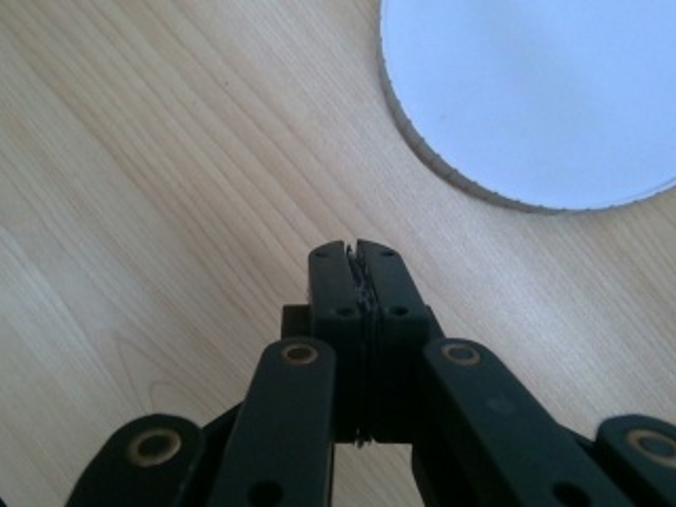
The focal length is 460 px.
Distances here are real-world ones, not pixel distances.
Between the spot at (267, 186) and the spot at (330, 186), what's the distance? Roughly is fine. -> about 3cm
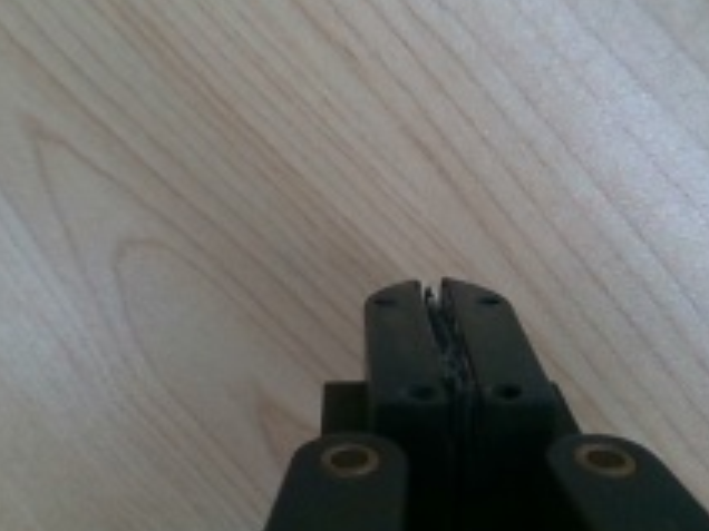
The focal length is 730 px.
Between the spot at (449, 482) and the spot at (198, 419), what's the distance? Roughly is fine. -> about 8cm
